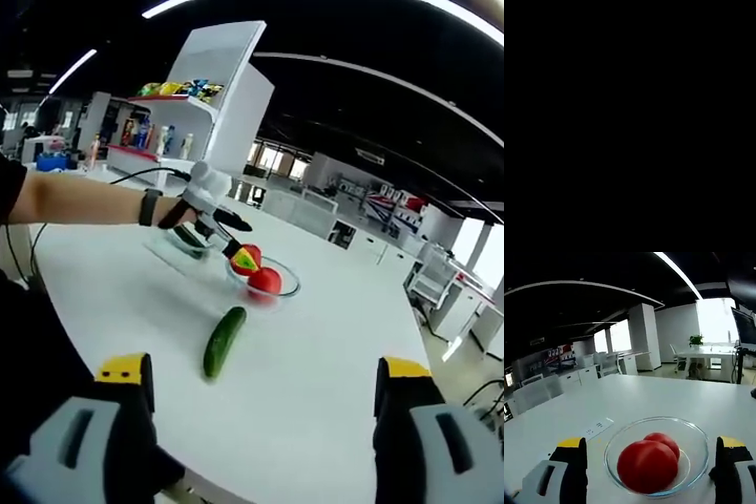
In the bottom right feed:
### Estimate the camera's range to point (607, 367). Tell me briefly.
8 ft, roughly.

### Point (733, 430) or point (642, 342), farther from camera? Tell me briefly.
Looks like point (642, 342).

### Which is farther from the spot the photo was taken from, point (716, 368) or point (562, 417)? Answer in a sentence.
It's point (716, 368).

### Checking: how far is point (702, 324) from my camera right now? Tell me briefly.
Estimated at 11 ft.

